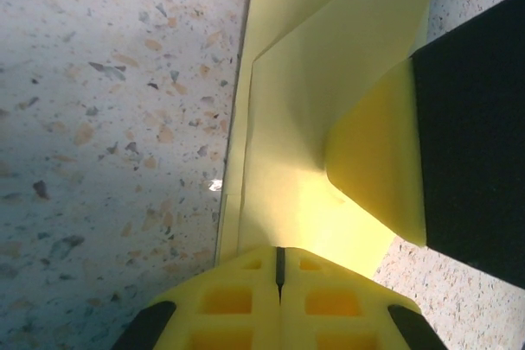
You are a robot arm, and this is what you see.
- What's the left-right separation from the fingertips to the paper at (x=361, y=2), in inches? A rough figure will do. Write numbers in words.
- Right one inch.
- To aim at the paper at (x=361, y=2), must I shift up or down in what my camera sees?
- Up.
